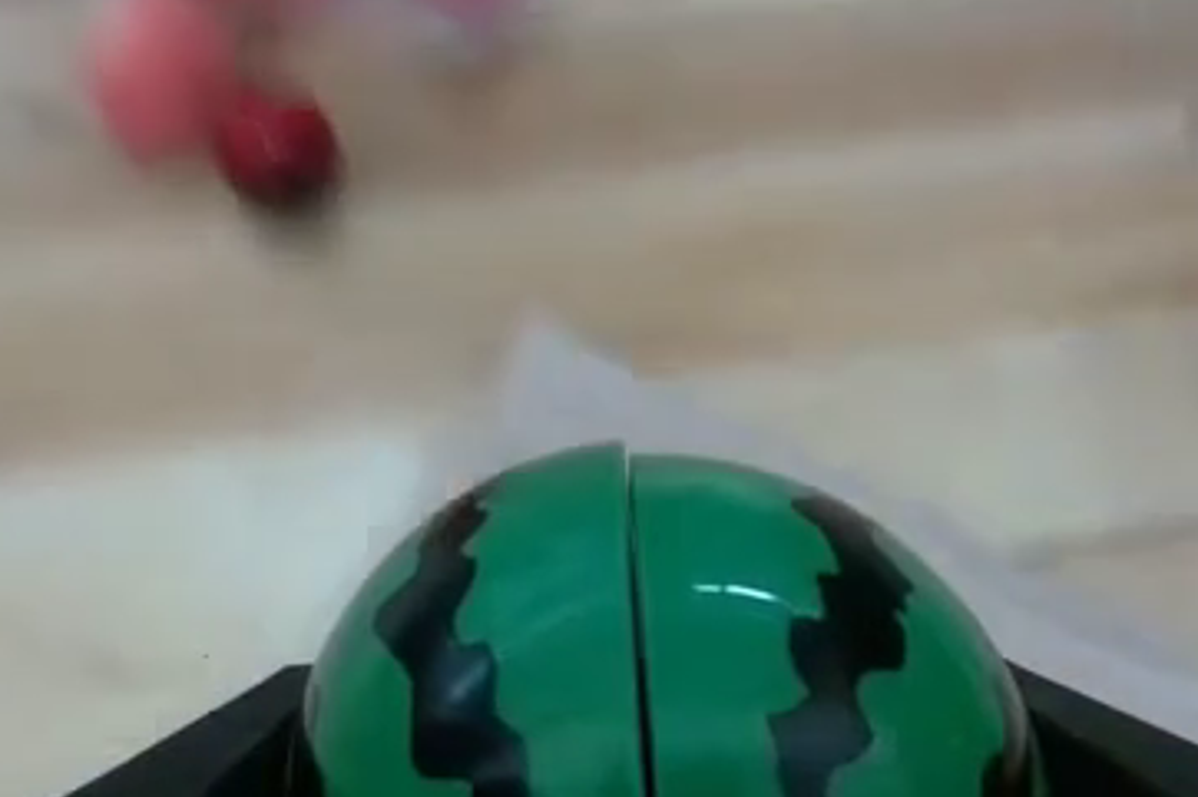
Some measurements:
If the robot pushed the ball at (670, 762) sideways toward the red berry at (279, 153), would it push to the left or right, as seen by the camera?

left

Once the photo is flipped left to right, which side of the frame holds the red berry, left or right?

right

Picture a shutter sliding down over the image from the top. Which gets covered first: the red berry or the ball?

the red berry

If the camera's view of one object were obstructed by the other after lining them up, which would be doing the obstructing, the ball or the red berry?

the ball

